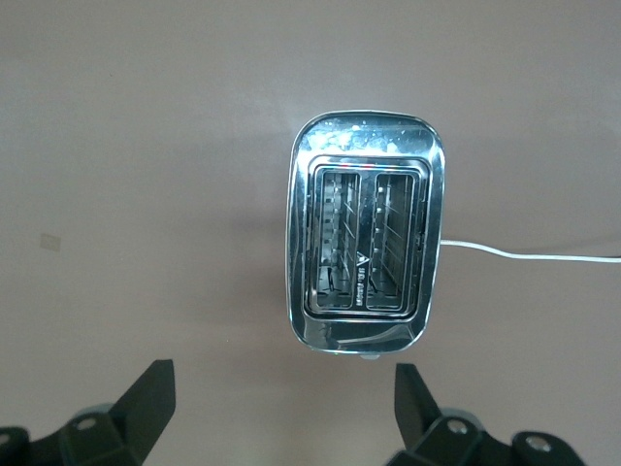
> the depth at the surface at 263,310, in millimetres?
584 millimetres
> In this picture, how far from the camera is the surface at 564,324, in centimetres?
59.2 centimetres
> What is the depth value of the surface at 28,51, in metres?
0.510 metres
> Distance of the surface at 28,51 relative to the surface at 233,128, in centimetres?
29.5 centimetres
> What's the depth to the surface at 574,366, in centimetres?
60.7 centimetres
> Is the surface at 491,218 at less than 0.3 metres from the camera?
nope
